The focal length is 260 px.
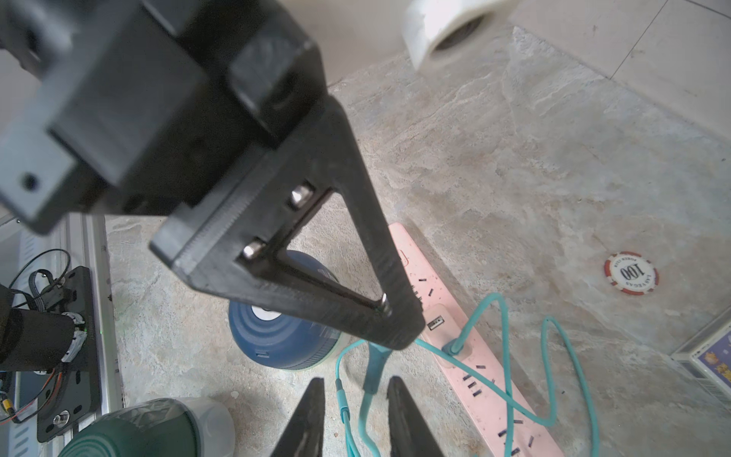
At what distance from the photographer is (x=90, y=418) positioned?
29.9 centimetres

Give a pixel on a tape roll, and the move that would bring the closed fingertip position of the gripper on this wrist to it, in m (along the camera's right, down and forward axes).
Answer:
(446, 24), offset (0.031, -0.121, -0.007)

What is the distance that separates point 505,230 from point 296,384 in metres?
0.277

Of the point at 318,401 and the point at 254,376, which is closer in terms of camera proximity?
the point at 318,401

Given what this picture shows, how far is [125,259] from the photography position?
15.07 inches

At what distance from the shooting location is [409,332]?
99 millimetres

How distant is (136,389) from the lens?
30.3cm

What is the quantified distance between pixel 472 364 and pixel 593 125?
0.316 metres

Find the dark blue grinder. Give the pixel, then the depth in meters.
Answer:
(283,336), 0.176 meters

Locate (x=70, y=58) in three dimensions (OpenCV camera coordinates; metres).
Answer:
(-0.056, -0.034, 0.050)

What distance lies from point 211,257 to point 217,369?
0.274 m

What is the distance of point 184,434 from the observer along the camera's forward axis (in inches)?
8.09

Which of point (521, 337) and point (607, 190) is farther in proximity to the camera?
point (607, 190)

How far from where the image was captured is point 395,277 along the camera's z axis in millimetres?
92

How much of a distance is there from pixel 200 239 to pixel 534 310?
0.960 ft

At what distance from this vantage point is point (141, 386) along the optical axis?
30.4cm

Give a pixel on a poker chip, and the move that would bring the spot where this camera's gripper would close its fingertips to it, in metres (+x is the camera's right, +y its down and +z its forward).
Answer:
[631, 272], offset (0.267, -0.024, 0.152)

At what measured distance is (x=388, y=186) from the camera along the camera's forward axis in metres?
0.341

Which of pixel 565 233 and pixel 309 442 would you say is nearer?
pixel 309 442

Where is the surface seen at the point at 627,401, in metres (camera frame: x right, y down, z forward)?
(0.231, 0.124, 0.215)
